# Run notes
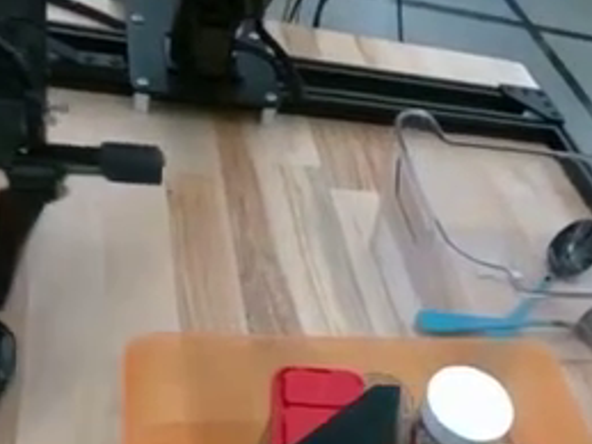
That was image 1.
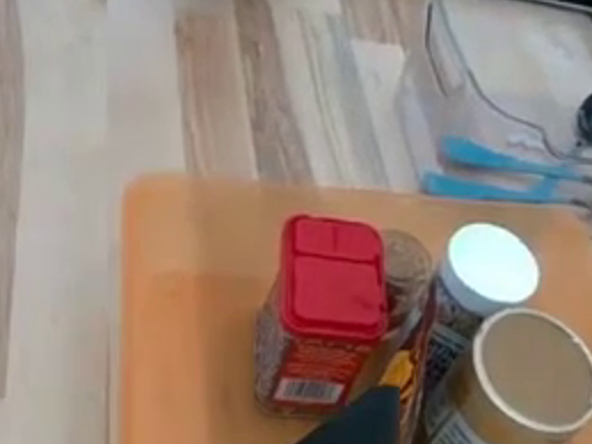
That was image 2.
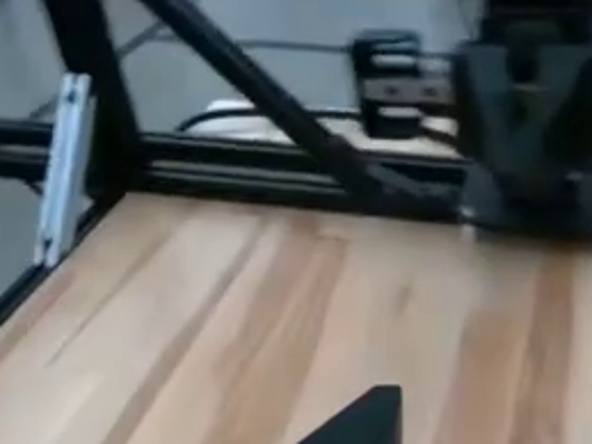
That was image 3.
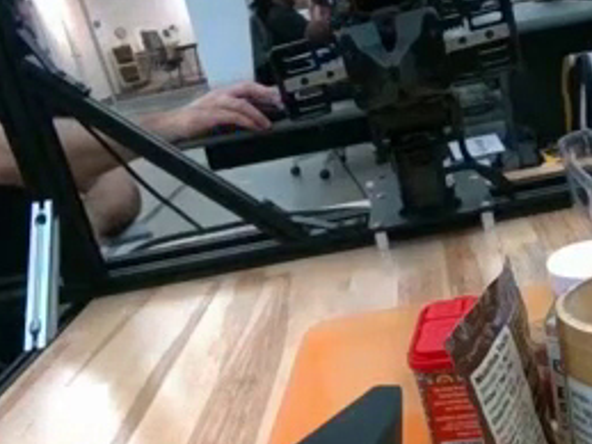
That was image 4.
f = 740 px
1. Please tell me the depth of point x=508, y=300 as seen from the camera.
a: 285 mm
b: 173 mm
a
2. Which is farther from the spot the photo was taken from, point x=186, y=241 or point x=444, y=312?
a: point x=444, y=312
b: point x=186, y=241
b
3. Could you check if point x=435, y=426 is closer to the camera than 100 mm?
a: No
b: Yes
a
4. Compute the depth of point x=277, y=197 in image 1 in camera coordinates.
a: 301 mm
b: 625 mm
b
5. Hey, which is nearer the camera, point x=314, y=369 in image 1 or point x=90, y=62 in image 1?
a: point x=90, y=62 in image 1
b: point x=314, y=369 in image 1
b
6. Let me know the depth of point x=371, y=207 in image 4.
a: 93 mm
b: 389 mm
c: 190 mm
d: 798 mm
d
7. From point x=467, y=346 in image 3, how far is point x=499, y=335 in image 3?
25 mm.
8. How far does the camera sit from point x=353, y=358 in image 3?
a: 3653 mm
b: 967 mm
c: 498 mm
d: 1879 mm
c
